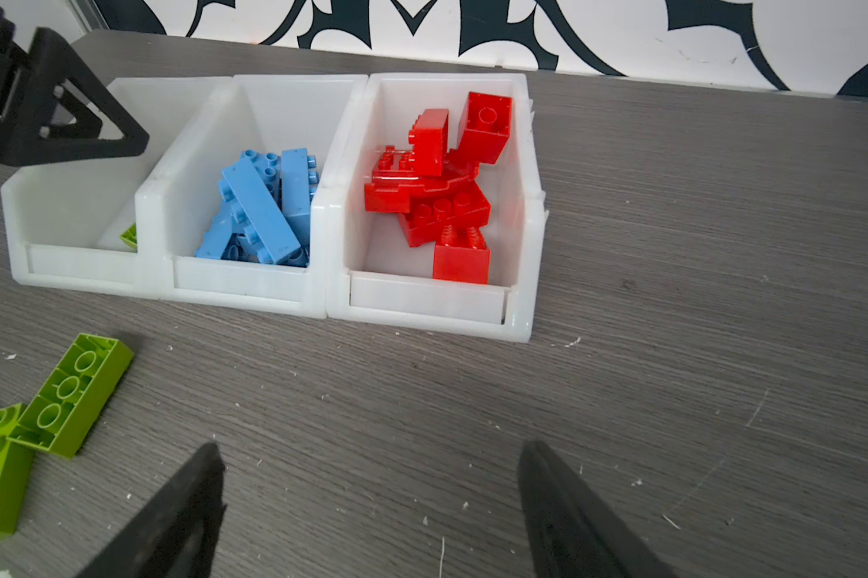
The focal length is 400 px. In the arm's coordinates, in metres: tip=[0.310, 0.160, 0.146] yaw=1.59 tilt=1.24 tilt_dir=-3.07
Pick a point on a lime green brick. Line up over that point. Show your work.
Lime green brick: at (63, 411)
Spot straight below the gripper: (410, 551)
Offset right in the image ~ -0.200 m
Offset up in the image ~ 0.064 m
Image right, in the arm's axes = (cos(yaw), sin(yaw)) = (cos(1.59), sin(1.59)) = (-0.019, 1.000)
Image up, in the arm's axes = (-sin(yaw), cos(yaw)) = (-1.000, -0.019)
Move = offset right * image right + offset up * image up = -0.200 * (-0.019, 1.000) + 0.064 * (-1.000, -0.019) = (-0.060, -0.201) m
New position = tip + move = (0.310, 0.160) + (-0.060, -0.201) = (0.250, -0.041) m
Length of the move = sqrt((-0.060)**2 + (-0.201)**2) = 0.210 m
Lined up before moving (within 0.02 m)? 0.210 >= 0.02, so no
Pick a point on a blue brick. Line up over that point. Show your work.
Blue brick: at (243, 191)
Spot straight below the gripper: (410, 551)
Offset right in the image ~ -0.095 m
Offset up in the image ~ 0.175 m
Image right, in the arm's axes = (cos(yaw), sin(yaw)) = (cos(1.59), sin(1.59)) = (-0.019, 1.000)
Image up, in the arm's axes = (-sin(yaw), cos(yaw)) = (-1.000, -0.019)
Move = offset right * image right + offset up * image up = -0.095 * (-0.019, 1.000) + 0.175 * (-1.000, -0.019) = (-0.173, -0.098) m
New position = tip + move = (0.310, 0.160) + (-0.173, -0.098) = (0.137, 0.062) m
Length of the move = sqrt((-0.173)**2 + (-0.098)**2) = 0.199 m
Lined up before moving (within 0.02 m)? 0.199 >= 0.02, so no
